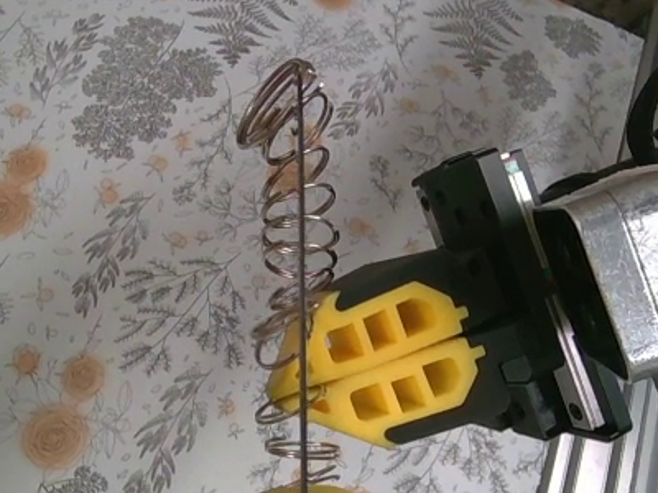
Between the point at (537, 73) and the point at (107, 188), the lens is nearest to the point at (107, 188).
Between the point at (318, 191) and the point at (520, 424), the lens is nearest to the point at (520, 424).
Between the point at (346, 367) and the point at (510, 444), the lens is nearest to the point at (346, 367).
Measured point to point, the point at (537, 73) and the point at (346, 367) are 52.6 cm apart.
The z-distance from the camera to the point at (616, 467) is 46.4 cm.
The distance separating the point at (318, 191) and the point at (510, 444) is roughly 23.9 cm.
Measured in 3D, the distance from the point at (520, 424) to the point at (107, 188) is 36.2 cm.
